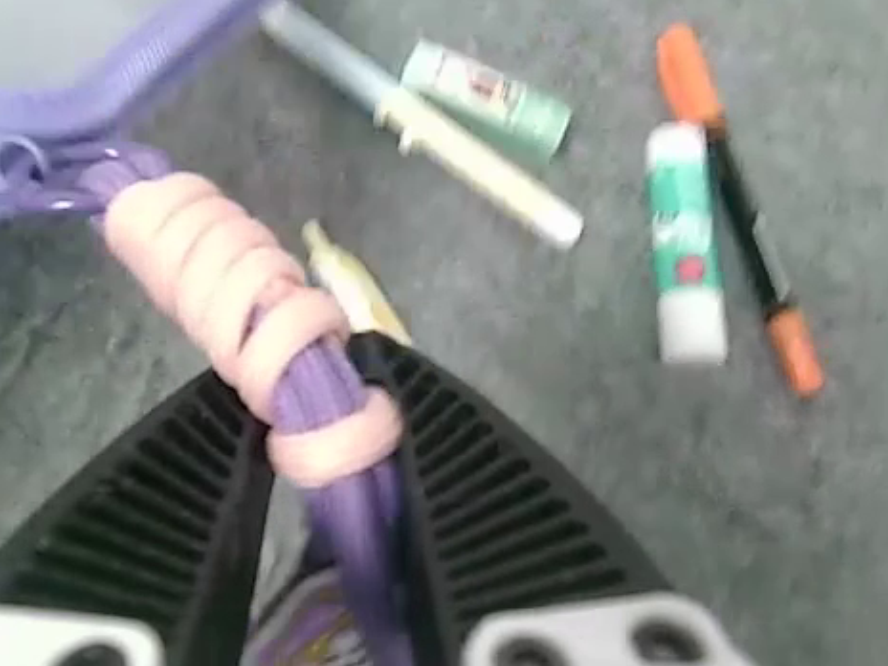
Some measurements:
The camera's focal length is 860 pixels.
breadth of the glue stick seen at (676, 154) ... 0.018 metres
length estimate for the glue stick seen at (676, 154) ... 0.085 metres
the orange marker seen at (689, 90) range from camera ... 0.318 metres
